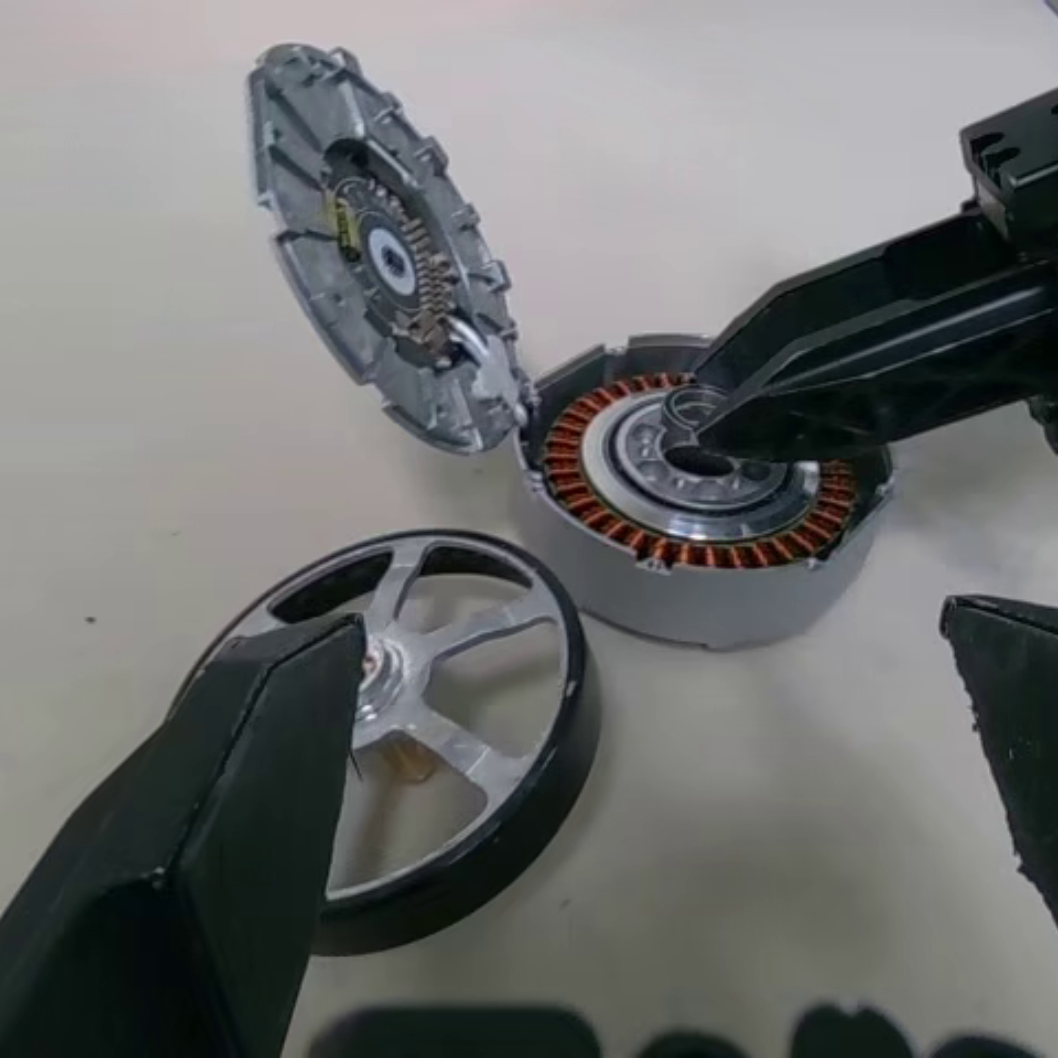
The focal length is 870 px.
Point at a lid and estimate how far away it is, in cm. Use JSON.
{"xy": [393, 274], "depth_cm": 18.3}
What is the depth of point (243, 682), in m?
0.08
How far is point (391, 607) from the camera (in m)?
0.16
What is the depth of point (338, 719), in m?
0.09
